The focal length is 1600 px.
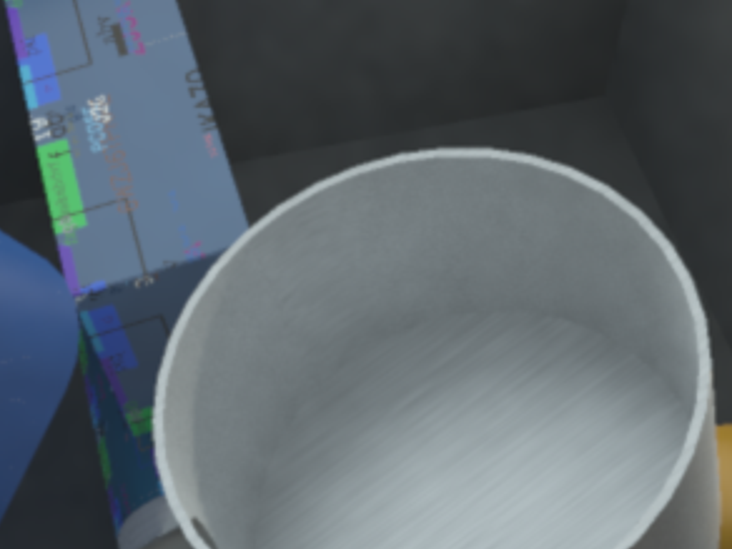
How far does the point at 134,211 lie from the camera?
0.56 m

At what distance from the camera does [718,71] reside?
68.9cm

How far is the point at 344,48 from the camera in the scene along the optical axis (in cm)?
74.2

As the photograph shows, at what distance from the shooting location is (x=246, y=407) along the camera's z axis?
55.9 cm

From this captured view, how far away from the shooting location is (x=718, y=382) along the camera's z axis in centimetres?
72.2

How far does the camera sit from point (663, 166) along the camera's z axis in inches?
30.23

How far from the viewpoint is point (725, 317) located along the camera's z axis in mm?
731
